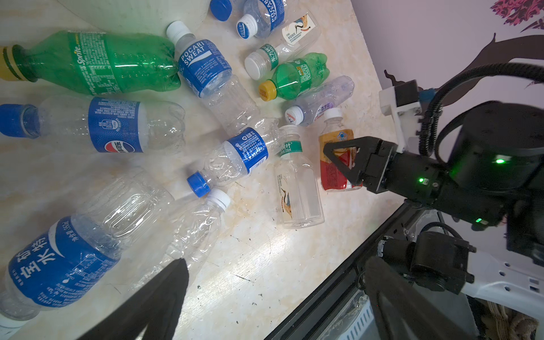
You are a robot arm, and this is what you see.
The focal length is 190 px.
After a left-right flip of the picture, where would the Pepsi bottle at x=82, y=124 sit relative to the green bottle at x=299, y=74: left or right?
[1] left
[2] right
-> 2
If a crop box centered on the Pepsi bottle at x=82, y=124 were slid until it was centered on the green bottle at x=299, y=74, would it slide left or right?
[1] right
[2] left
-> 1
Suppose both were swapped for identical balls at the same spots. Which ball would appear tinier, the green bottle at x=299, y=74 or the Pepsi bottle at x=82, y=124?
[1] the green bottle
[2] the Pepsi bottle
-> 1
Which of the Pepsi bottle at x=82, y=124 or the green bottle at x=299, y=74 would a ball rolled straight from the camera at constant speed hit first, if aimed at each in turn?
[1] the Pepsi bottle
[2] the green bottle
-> 1
